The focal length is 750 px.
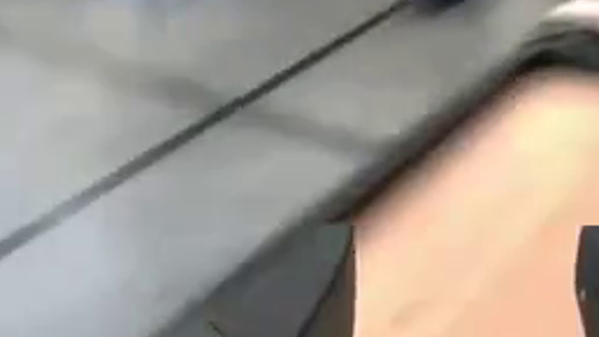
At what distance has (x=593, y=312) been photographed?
9.5 centimetres

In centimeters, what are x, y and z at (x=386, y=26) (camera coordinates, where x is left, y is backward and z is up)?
(-33.1, -279.4, 53.3)

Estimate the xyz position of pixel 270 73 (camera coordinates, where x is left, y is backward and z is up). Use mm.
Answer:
(92, -2592, 326)

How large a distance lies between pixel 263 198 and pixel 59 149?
763mm

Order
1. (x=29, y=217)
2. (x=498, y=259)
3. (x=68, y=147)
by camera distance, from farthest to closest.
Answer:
(x=68, y=147) → (x=29, y=217) → (x=498, y=259)

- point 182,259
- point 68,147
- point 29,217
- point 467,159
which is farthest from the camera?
point 68,147

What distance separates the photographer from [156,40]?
9.918 ft

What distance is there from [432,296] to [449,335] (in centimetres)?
3.7

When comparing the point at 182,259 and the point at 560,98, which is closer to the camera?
the point at 560,98

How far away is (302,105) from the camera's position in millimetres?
2361

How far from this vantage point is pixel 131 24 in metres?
3.217

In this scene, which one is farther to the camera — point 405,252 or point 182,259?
point 182,259

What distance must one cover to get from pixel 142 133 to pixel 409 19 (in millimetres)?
1085

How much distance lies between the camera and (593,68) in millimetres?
683

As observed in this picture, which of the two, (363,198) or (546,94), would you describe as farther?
(546,94)

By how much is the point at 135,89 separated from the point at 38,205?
2.129ft

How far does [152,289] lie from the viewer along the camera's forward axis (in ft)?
5.772

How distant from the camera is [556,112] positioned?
0.643 meters

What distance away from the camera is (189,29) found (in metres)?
3.073

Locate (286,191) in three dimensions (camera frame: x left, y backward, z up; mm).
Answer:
(27, -1987, -59)

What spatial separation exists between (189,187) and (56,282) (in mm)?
416

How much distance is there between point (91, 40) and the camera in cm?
312.0

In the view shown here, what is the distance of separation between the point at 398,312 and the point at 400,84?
1.936 metres
